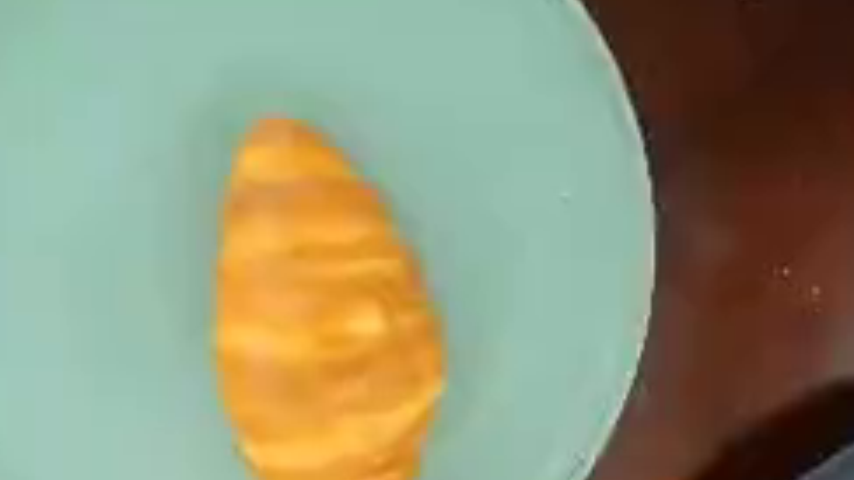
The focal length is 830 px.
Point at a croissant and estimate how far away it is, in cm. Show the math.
Position in the image: (330, 355)
Edge pixels: (211, 353), (442, 353)
Size in pixels = 442 - 211 = 231 px
True size ≈ 6.6 cm
Distance = focal length · true size / size in pixels = 830 · 6.6 / 231 = 23.7 cm
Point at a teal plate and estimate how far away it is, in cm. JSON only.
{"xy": [12, 71], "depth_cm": 24.2}
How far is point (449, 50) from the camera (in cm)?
24.9
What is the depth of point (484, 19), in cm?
24.7
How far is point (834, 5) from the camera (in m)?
0.267
